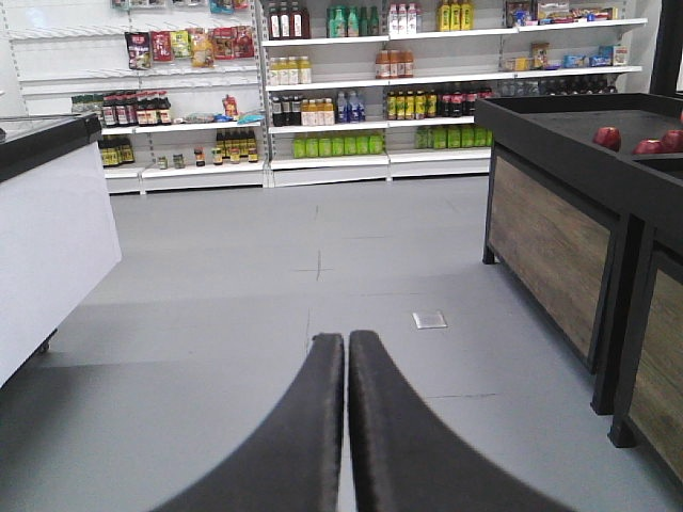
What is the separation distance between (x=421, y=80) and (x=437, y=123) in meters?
0.329

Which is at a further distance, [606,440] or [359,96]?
[359,96]

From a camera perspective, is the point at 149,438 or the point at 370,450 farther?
the point at 149,438

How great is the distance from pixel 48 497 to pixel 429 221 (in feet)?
7.568

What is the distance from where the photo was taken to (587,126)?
1955 millimetres

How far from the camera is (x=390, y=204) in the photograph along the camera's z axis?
11.326 ft

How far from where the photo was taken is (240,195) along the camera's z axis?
3813 millimetres

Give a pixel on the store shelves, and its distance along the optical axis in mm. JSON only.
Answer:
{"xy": [427, 157], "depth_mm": 4007}

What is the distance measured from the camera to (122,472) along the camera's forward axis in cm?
139.1

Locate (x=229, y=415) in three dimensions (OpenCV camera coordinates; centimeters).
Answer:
(-32.4, 52.6, 157.9)

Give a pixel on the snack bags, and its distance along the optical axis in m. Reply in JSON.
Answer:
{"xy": [183, 45], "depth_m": 3.970}

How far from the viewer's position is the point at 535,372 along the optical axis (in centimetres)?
169.7

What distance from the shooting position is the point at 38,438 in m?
1.519

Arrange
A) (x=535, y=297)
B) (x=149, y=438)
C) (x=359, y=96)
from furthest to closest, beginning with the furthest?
(x=359, y=96), (x=535, y=297), (x=149, y=438)

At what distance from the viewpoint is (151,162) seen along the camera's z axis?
426.2 cm

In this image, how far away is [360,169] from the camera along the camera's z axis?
3.974 meters

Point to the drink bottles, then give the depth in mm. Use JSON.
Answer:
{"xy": [336, 144], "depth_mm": 4092}

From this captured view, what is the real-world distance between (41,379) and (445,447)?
6.695ft

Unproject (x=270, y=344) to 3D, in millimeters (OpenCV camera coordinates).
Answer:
(-251, 386, 1934)

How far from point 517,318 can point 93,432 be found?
1.489 m
